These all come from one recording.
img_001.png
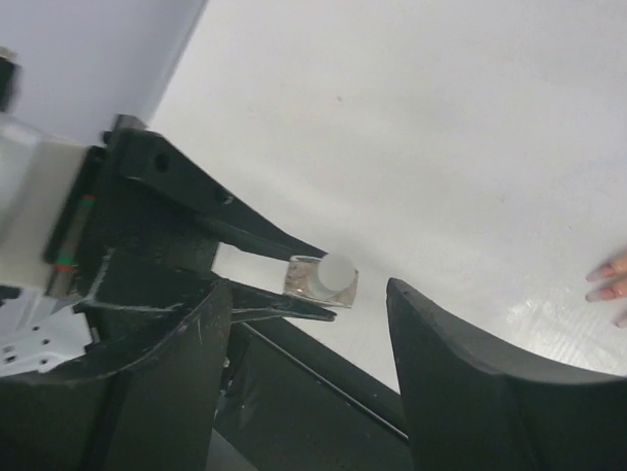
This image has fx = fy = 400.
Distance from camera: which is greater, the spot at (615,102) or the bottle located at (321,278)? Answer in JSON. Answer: {"result": "spot at (615,102)"}
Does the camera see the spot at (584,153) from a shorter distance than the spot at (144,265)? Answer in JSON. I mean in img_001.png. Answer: {"result": false}
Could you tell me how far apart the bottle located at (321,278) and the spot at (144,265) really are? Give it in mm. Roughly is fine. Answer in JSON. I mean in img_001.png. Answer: {"result_mm": 78}
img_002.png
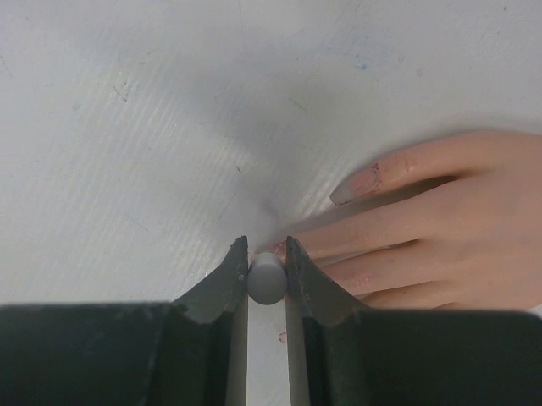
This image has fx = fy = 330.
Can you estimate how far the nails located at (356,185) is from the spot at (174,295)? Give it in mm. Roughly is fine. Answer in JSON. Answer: {"result_mm": 113}
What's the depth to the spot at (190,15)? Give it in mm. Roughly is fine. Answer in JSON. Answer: {"result_mm": 155}
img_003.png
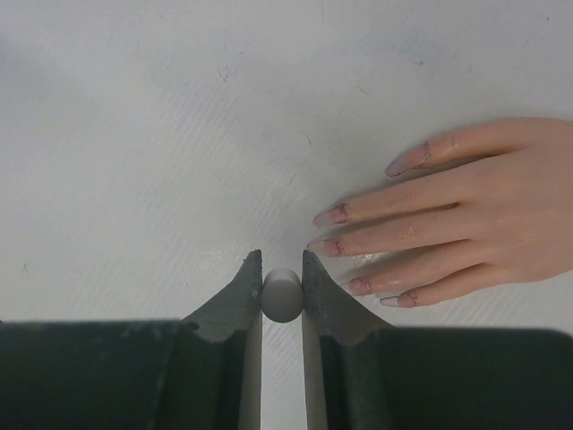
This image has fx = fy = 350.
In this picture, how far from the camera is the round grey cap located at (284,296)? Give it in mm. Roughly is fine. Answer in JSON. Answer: {"result_mm": 120}
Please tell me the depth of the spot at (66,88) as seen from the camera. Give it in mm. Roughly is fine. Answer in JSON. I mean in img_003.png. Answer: {"result_mm": 225}
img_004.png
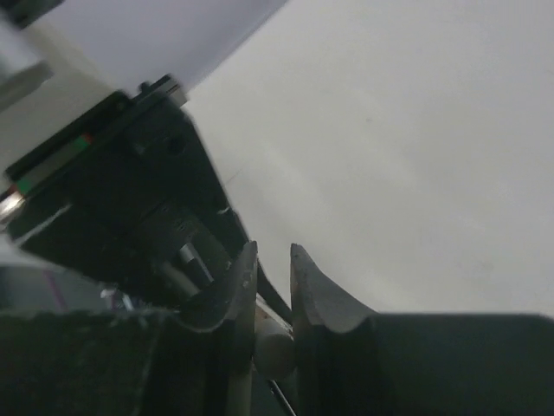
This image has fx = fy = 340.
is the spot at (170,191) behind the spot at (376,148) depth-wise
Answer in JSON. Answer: {"result": false}
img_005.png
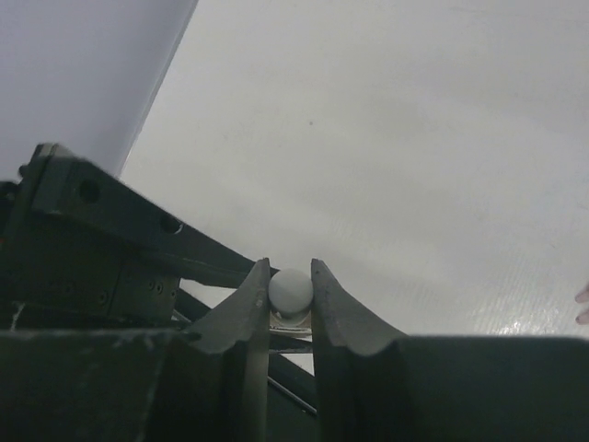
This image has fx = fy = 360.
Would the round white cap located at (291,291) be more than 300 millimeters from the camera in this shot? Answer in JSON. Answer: {"result": false}
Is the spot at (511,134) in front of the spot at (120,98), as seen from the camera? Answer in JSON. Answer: {"result": true}
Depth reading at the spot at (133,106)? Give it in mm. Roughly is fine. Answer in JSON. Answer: {"result_mm": 653}
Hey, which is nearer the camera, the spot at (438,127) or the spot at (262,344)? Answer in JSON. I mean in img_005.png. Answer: {"result": "spot at (262,344)"}
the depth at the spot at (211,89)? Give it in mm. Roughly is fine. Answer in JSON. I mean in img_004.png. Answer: {"result_mm": 589}
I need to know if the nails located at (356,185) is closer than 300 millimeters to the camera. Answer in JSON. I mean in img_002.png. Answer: {"result": true}
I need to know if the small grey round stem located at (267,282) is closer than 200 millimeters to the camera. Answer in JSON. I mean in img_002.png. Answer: {"result": true}
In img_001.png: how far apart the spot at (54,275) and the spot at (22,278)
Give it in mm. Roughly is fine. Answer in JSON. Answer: {"result_mm": 11}
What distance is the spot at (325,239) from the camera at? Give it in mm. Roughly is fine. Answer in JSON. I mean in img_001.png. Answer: {"result_mm": 479}
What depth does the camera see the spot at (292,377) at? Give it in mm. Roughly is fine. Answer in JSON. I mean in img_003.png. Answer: {"result_mm": 225}
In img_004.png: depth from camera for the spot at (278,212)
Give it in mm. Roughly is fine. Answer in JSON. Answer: {"result_mm": 459}
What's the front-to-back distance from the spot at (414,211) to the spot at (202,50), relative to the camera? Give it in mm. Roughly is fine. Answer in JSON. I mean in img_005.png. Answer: {"result_mm": 176}
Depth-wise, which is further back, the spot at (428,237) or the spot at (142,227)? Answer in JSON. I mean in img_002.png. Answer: {"result": "spot at (142,227)"}
